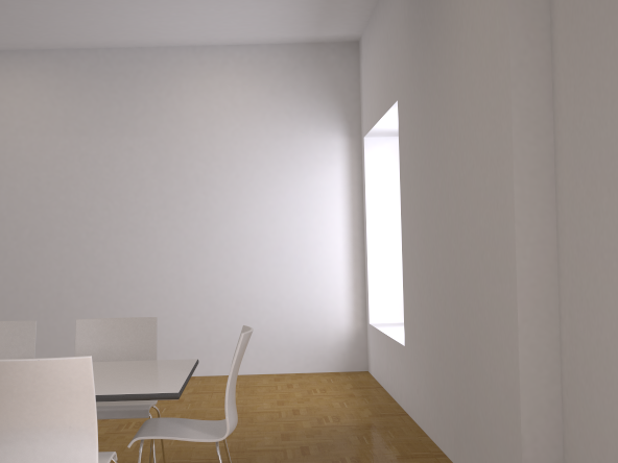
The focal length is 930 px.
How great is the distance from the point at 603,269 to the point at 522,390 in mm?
781

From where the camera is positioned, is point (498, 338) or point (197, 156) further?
point (197, 156)

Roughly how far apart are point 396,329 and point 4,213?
426 centimetres

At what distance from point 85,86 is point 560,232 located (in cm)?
682

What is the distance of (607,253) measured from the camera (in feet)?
11.5

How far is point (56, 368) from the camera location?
3.30 metres

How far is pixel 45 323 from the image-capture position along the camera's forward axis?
31.6ft

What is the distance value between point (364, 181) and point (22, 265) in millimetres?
3703

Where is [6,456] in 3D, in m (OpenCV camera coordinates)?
(-1.11, 0.83, 3.35)

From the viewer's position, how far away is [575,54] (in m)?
3.81

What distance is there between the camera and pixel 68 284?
9665mm

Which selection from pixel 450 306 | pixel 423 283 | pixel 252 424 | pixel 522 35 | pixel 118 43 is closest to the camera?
pixel 522 35

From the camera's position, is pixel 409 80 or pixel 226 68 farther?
pixel 226 68

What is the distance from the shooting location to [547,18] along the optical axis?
4116mm

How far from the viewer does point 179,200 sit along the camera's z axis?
9750 millimetres

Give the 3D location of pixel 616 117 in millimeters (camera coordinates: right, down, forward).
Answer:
(1108, -412, 3396)

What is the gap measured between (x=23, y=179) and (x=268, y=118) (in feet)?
8.76

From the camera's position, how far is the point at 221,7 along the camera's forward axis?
8334 mm

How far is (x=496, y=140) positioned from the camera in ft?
14.3

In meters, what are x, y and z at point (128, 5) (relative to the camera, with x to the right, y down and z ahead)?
(-1.59, -1.99, 8.15)

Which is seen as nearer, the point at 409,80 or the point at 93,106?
the point at 409,80

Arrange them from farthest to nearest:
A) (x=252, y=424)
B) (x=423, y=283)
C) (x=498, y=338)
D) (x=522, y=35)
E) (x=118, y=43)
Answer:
1. (x=118, y=43)
2. (x=252, y=424)
3. (x=423, y=283)
4. (x=498, y=338)
5. (x=522, y=35)

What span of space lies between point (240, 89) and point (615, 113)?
6751 millimetres
